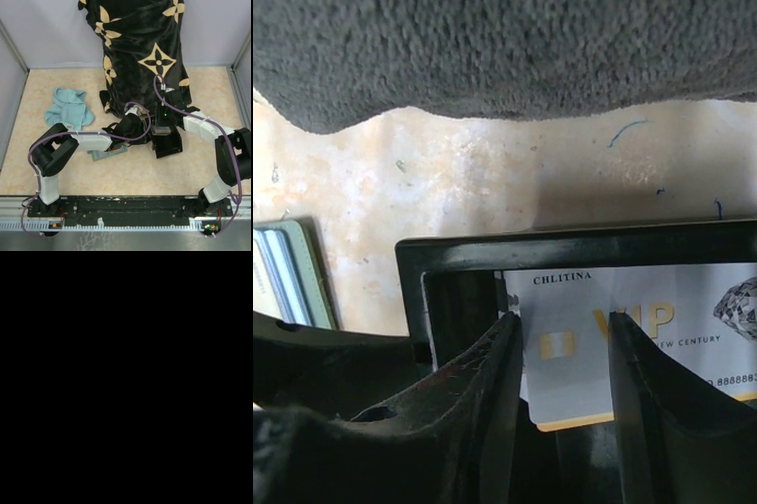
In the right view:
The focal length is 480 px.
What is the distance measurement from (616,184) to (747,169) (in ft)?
0.170

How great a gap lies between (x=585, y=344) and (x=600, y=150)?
8.4 centimetres

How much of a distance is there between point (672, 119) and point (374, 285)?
16.9 centimetres

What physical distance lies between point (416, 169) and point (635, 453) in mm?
177

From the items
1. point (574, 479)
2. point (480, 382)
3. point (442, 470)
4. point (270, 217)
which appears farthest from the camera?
point (270, 217)

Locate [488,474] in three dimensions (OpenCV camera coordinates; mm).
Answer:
(-3, 41, 88)

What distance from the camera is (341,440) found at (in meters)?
0.041

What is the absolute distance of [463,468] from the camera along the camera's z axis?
68 millimetres

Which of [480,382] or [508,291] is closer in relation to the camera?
[480,382]

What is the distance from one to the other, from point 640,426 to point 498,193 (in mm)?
151

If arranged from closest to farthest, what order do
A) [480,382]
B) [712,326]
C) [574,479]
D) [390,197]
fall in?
[480,382]
[712,326]
[574,479]
[390,197]

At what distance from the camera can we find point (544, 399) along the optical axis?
154 mm

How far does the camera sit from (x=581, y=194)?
0.199m

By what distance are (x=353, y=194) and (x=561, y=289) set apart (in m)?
0.145

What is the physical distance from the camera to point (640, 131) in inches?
7.19

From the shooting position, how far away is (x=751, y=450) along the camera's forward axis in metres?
0.038

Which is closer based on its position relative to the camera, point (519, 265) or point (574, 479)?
point (519, 265)

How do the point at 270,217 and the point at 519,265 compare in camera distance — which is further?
the point at 270,217

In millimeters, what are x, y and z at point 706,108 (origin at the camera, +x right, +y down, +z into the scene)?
(76, -54, 170)

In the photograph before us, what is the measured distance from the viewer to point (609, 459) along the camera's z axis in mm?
196

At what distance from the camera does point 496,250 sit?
0.457ft

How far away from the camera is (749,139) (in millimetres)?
165

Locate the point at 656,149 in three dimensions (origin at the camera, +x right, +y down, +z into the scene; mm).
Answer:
(60, -41, 181)
